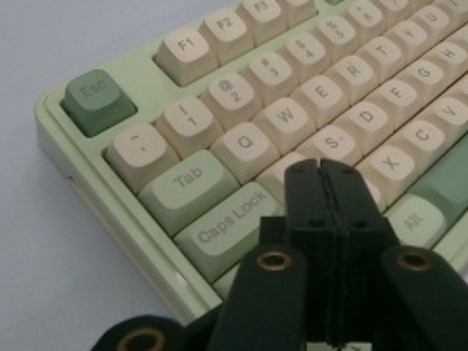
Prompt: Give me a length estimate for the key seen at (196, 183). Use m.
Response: 0.025 meters

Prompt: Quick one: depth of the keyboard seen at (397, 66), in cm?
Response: 17.5 centimeters

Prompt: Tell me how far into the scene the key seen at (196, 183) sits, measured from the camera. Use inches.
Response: 5.1 inches

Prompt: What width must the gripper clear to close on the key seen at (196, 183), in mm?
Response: 17 millimeters

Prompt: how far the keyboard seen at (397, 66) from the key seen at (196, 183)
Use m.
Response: 0.100 meters

